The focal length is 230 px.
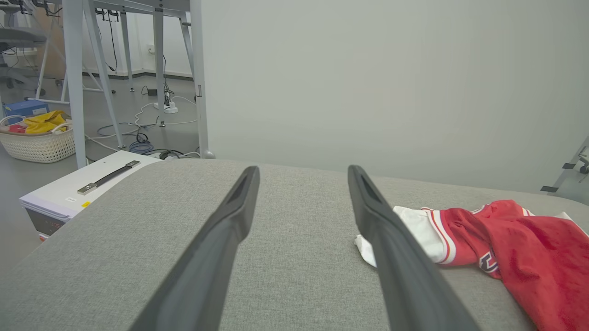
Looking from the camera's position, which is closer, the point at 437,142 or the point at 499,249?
the point at 499,249

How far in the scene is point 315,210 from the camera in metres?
0.341

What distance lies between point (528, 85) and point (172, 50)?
3074mm

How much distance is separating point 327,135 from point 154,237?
1.694 ft

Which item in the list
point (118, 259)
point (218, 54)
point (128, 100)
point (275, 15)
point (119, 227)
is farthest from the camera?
point (128, 100)

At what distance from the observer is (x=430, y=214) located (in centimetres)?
32.0

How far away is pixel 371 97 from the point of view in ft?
2.021

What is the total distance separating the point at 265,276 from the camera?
0.240 meters

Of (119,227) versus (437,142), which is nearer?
(119,227)

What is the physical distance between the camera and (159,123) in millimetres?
1514

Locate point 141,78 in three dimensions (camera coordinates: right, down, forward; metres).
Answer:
(-1.756, -0.922, 2.565)

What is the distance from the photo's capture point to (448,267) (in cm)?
27.2

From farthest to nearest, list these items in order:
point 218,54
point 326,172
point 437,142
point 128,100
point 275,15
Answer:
point 128,100, point 437,142, point 218,54, point 275,15, point 326,172

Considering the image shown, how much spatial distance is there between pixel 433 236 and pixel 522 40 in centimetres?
60.2

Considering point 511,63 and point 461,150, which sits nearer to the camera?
point 511,63

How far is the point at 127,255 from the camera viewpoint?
0.815ft

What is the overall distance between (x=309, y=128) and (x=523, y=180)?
72.1 cm

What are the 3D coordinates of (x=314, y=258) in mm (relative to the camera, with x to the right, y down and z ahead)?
(26, 120, 265)

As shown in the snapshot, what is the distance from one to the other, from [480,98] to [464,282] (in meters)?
0.553

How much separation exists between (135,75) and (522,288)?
333.7 cm

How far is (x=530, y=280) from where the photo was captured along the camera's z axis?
0.231m

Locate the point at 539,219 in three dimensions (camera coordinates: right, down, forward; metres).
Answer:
(0.334, 0.084, 0.288)

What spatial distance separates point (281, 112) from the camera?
655 mm
